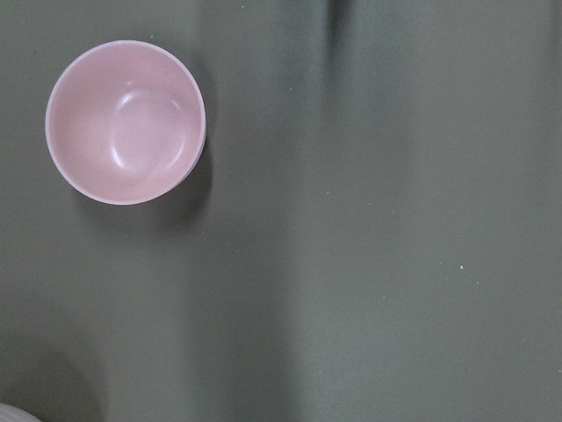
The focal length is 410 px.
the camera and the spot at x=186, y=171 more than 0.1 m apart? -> Yes
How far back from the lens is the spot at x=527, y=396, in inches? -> 13.9 in
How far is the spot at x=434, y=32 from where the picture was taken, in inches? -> 14.5 in
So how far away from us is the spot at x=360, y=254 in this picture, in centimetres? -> 36.8 cm
